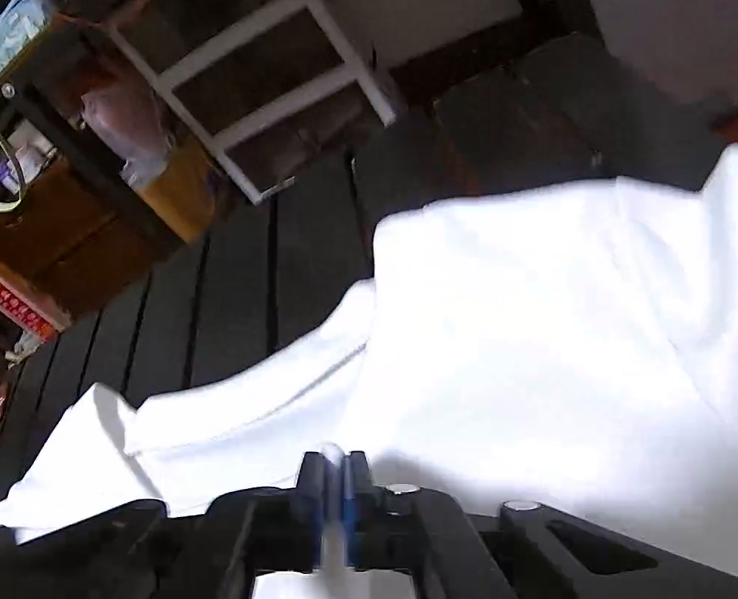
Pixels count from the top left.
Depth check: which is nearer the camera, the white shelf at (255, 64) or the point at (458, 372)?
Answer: The point at (458, 372).
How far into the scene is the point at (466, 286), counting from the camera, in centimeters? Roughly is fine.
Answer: 20cm.
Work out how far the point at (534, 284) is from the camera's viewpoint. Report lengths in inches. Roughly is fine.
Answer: 7in.
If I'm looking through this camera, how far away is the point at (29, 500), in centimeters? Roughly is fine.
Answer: 27cm.
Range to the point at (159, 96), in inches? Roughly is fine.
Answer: 47in.
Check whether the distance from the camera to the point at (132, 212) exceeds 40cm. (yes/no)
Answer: Yes.
